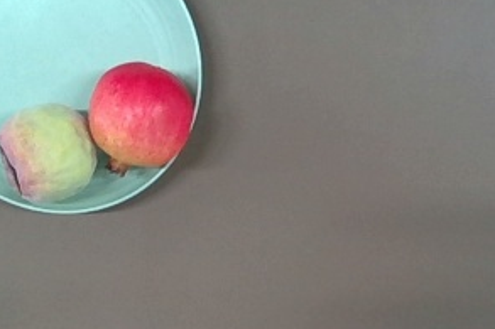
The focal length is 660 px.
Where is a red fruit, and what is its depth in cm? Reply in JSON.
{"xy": [141, 115], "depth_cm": 47.8}
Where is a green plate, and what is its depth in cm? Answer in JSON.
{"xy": [46, 0], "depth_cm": 51.2}
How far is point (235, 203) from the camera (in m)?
0.55
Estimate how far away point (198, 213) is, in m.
0.56
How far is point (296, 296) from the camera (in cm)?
56.8
